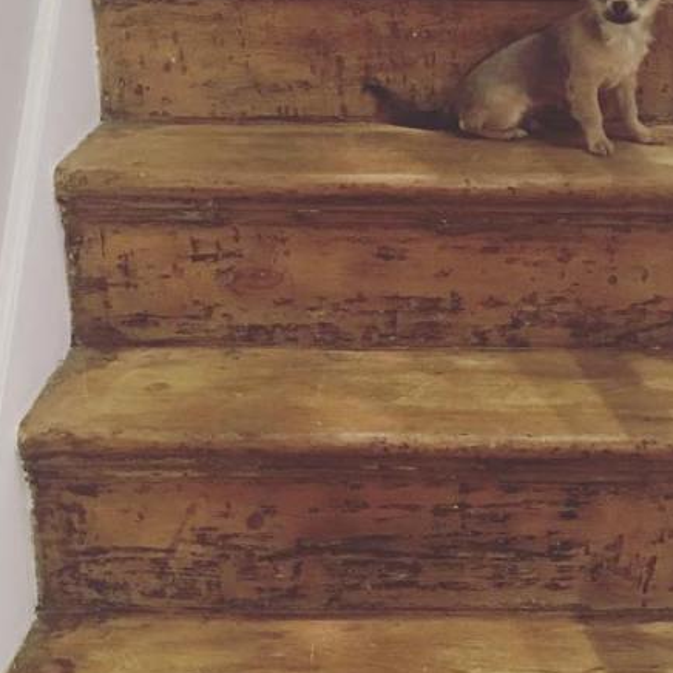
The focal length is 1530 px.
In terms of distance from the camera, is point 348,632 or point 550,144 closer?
point 348,632

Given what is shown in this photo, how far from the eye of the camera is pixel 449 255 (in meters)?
1.83

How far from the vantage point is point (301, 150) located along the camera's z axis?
6.31ft

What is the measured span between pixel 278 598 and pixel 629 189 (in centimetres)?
61

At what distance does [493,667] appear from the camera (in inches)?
62.5

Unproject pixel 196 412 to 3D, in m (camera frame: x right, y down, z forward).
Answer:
(-0.15, 0.08, 1.69)

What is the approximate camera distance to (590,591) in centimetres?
167

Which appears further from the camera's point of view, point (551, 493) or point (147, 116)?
point (147, 116)

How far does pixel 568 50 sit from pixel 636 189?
27cm

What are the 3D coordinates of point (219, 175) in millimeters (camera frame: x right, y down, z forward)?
(-137, -190, 1811)

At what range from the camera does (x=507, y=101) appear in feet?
6.43

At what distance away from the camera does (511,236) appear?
1.82 m

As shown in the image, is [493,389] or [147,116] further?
[147,116]

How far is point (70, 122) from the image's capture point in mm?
1917

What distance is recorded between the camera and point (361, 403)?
1709 mm

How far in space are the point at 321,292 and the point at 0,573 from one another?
0.51m

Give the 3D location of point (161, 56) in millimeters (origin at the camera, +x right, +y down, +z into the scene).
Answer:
(-234, -376, 2056)

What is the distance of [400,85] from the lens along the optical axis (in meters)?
2.08

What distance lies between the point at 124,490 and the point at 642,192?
0.68m

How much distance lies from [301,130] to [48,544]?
649mm

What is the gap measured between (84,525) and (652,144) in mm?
854
